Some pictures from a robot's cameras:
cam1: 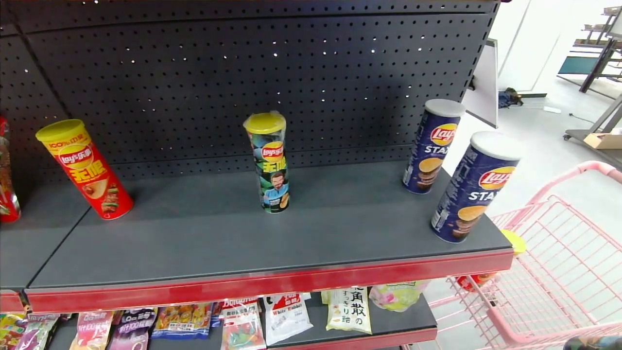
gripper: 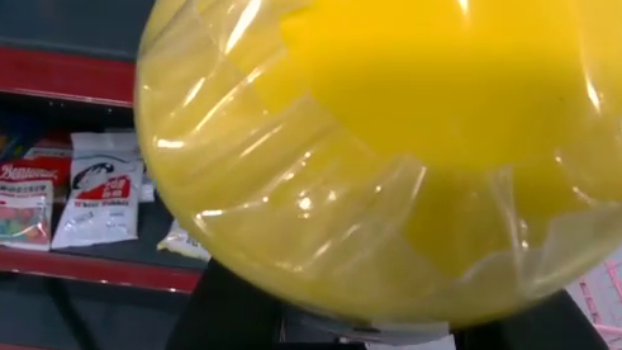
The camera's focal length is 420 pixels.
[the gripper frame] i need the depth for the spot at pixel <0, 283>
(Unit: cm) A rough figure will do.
108 cm
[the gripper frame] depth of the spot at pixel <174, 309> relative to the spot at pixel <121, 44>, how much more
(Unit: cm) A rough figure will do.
67 cm
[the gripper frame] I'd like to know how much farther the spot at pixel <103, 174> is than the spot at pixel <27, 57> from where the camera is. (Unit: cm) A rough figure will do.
38 cm
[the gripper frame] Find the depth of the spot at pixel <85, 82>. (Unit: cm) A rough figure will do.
39 cm
